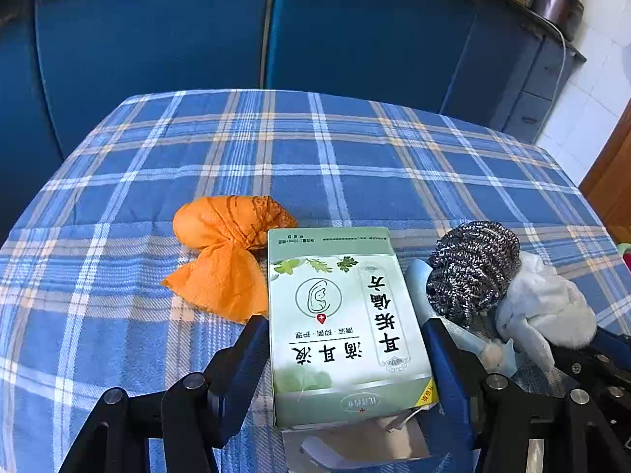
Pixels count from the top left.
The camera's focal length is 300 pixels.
Going straight from the steel scouring ball at (475, 271) to the green-and-white carton at (341, 324) covers 6.4 cm.
Comparing the crumpled orange wrapper and the plaid-covered worktop, the more distant object is the plaid-covered worktop.
The green-and-white carton is approximately 5.5 cm in width.
The plaid-covered worktop at (355, 156) and the crumpled orange wrapper at (225, 253) are 13.8 cm apart.
The z-distance from the camera to the steel scouring ball is 12.4 cm.
